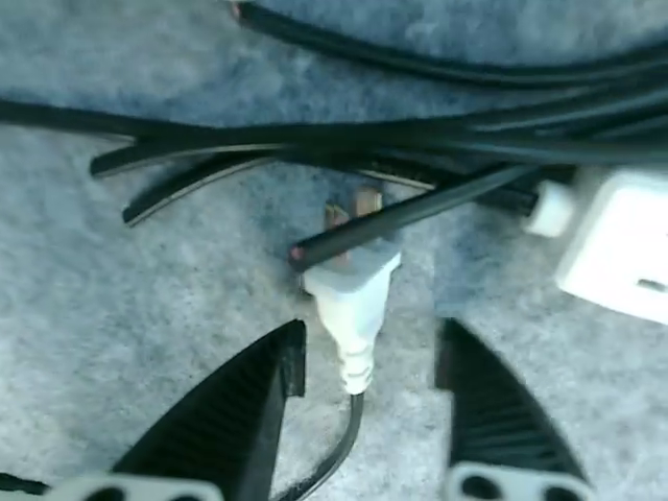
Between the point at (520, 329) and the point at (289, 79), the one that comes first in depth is the point at (289, 79).
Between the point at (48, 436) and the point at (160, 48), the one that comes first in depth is the point at (160, 48).
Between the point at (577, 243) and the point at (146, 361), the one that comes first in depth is the point at (577, 243).
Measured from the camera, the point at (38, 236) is 12.4 cm away.
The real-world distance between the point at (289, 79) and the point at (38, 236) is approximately 7.9 cm.
